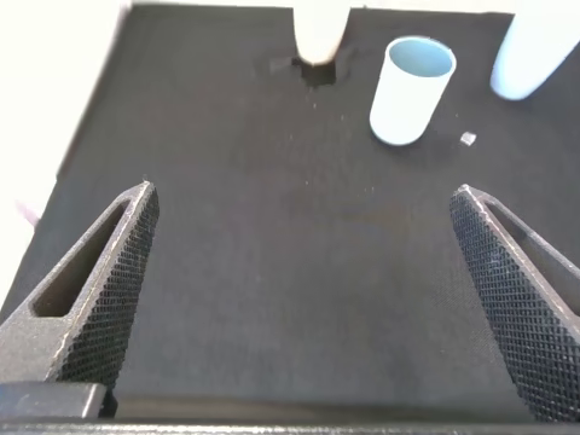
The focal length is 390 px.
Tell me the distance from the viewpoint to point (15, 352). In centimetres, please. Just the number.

6.4

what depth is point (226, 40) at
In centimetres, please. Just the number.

58.6

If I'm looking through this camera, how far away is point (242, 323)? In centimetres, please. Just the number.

34.5

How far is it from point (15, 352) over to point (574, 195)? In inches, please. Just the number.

20.3

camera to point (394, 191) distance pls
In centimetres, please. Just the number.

43.2

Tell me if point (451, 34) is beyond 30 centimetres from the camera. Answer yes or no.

Yes.

